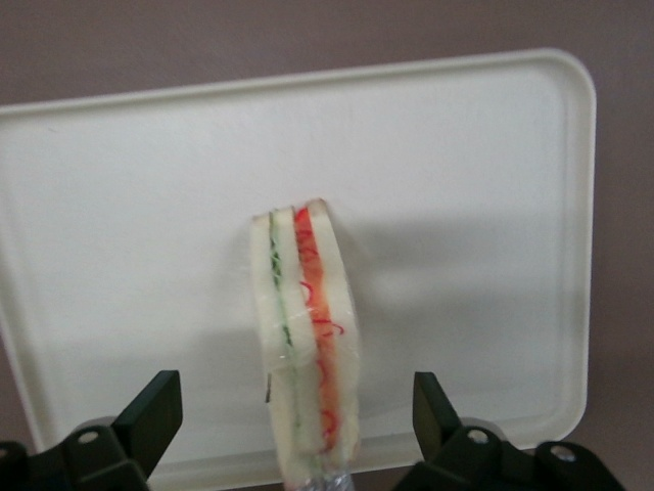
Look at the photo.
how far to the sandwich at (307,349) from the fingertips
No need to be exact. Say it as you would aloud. three centimetres
